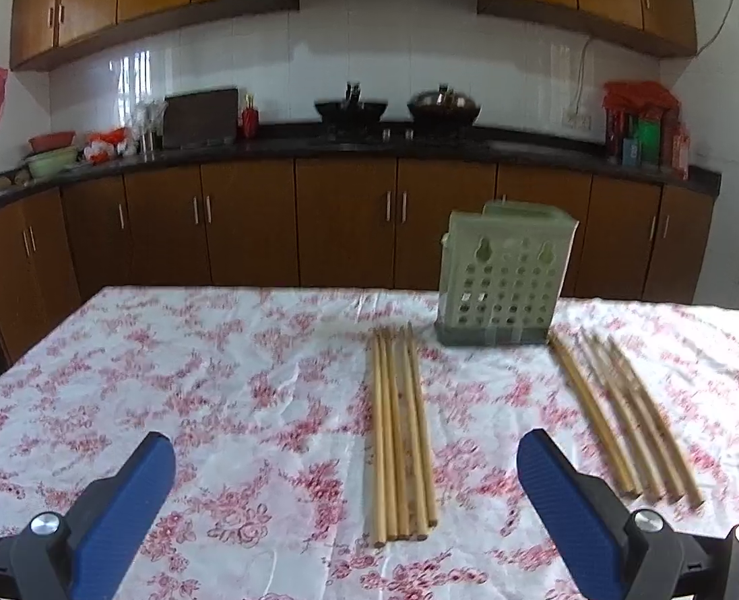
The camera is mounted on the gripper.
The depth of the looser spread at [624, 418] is 1.0 feet.
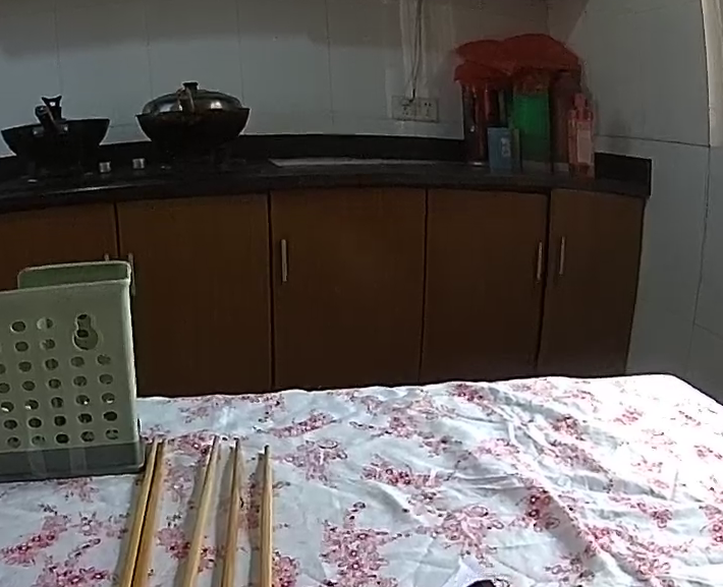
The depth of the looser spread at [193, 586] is 1.0 feet.
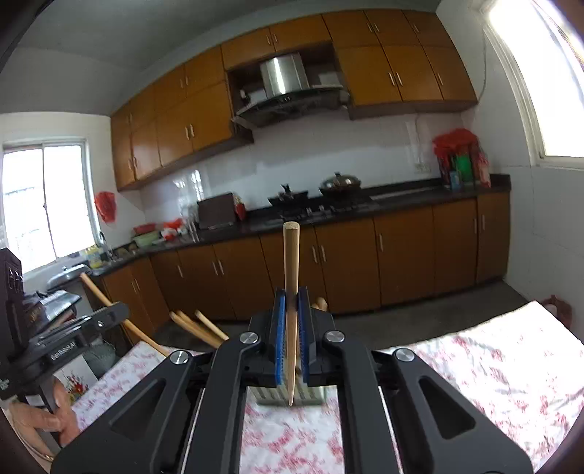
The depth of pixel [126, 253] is 6.5 feet.
